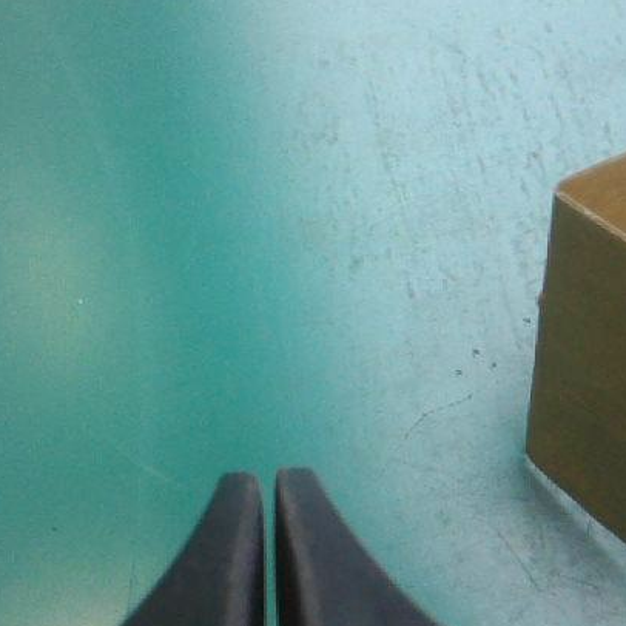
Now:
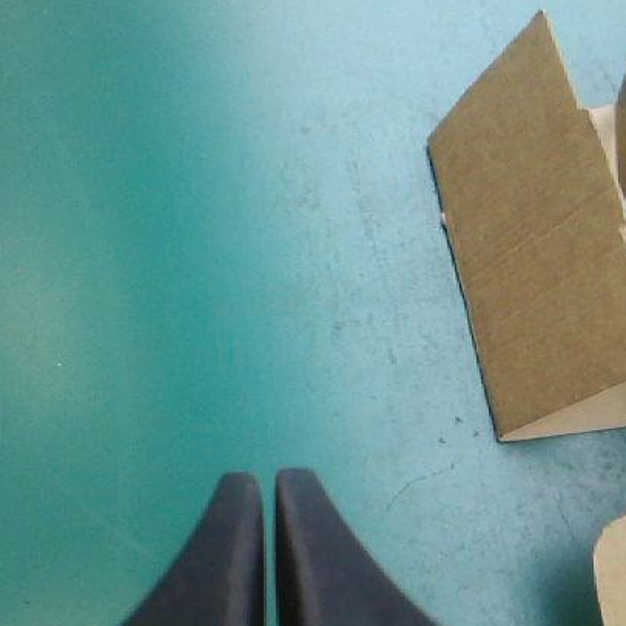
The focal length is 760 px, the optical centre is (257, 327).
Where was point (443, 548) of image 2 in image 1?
[460, 476]
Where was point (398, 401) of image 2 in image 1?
[416, 334]
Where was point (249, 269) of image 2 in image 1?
[266, 206]
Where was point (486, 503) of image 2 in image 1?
[504, 432]
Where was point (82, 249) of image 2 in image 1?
[100, 189]
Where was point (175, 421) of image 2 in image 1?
[194, 357]
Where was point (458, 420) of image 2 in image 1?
[476, 352]
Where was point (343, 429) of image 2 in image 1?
[360, 362]
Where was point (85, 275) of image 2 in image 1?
[104, 215]
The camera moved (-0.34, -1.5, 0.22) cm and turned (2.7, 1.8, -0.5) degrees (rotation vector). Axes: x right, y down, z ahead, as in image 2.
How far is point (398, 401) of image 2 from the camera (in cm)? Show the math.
Same point in image 1: (416, 334)
Lens distortion: small
With the camera's turn undone = (416, 334) rotated by (-2.7, -1.8, 0.5) degrees = (391, 371)
Disparity in y = 371 - 401 = -30 px
Pixels from centre = 371 - 327 = 44 px
Depth = (focal length · move down - pixels from centre · move ahead) / disparity = (760 · (-1.5) - 44 · 0.22) / (-30) = (-1140 - 9.68) / (-30) = -1149.68 / (-30) = 38.3 cm
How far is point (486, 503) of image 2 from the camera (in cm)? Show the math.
Same point in image 1: (504, 432)
Lens distortion: small
With the camera's turn undone = (504, 432) rotated by (-2.7, -1.8, 0.5) degrees = (479, 470)
Disparity in y = 470 - 503 = -33 px
Pixels from centre = 470 - 327 = 143 px
Depth = (focal length · move down - pixels from centre · move ahead) / disparity = (760 · (-1.5) - 143 · 0.22) / (-33) = (-1140 - 31.46) / (-33) = -1171.46 / (-33) = 35.5 cm
